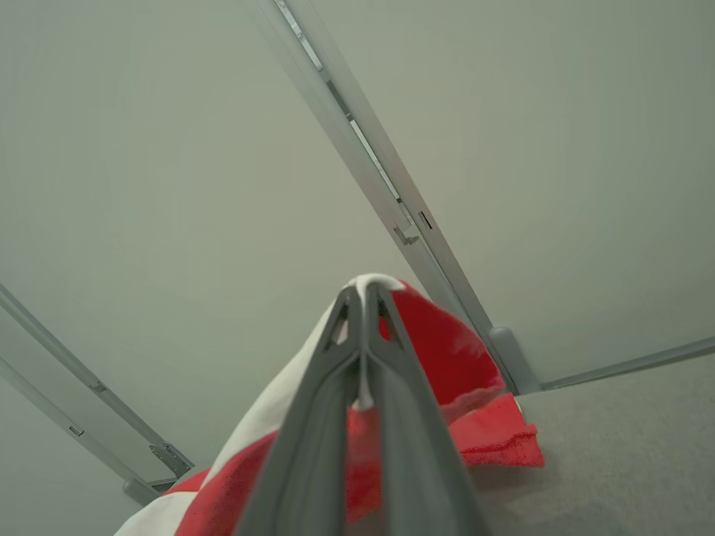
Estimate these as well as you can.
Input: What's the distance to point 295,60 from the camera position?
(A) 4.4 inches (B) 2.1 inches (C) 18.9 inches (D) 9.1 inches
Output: (C) 18.9 inches
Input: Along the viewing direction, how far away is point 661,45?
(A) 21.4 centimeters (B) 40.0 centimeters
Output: (B) 40.0 centimeters
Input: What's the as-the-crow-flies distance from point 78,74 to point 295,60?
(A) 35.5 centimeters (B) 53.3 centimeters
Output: (A) 35.5 centimeters
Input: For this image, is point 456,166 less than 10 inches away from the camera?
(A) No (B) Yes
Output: (A) No
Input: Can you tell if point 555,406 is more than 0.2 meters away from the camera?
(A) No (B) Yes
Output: (B) Yes
